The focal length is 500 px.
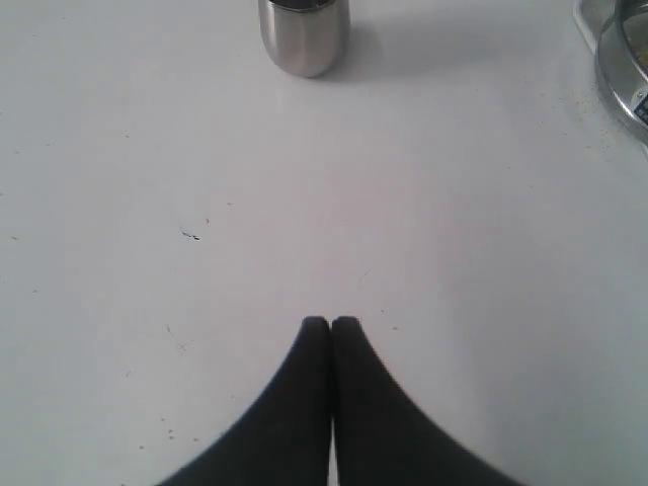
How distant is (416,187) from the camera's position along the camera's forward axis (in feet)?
1.25

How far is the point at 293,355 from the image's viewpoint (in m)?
0.09

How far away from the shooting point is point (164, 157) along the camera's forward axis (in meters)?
0.40

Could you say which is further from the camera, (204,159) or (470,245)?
(204,159)

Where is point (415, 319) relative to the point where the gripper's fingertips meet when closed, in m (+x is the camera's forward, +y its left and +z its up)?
(0.213, -0.060, -0.034)

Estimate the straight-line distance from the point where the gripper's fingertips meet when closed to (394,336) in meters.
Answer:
0.22

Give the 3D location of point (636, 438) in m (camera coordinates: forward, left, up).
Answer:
(0.296, -0.185, -0.129)

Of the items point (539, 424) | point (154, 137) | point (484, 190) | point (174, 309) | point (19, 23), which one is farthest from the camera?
point (19, 23)

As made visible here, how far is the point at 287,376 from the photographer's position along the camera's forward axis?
8.8 cm

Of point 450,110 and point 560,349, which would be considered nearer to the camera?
point 560,349

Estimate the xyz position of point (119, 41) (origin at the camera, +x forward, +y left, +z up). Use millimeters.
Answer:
(459, 185, 164)

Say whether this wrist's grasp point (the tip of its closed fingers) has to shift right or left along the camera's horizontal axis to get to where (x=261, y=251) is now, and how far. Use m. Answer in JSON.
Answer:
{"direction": "left", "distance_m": 0.045}

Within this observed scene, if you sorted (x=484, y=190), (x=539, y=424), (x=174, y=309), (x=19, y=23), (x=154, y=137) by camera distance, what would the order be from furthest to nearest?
1. (x=19, y=23)
2. (x=154, y=137)
3. (x=484, y=190)
4. (x=174, y=309)
5. (x=539, y=424)

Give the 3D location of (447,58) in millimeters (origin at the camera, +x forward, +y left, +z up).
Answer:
(442, -110, 143)

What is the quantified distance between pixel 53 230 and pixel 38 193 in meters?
0.04

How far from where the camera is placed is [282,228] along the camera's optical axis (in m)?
0.37

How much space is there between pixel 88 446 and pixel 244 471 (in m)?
0.29

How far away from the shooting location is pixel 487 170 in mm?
386

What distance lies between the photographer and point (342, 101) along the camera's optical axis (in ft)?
1.38

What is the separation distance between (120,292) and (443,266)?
8.84 inches

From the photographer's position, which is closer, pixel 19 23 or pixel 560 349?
pixel 560 349

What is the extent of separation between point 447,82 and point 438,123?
0.04 meters

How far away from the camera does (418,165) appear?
390 mm

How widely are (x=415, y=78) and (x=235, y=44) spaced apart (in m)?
0.17

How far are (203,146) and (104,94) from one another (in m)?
0.10

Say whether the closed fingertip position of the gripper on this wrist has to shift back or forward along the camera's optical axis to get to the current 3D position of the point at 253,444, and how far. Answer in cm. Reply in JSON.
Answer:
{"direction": "back", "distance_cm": 5.2}

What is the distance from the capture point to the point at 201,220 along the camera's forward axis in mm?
371
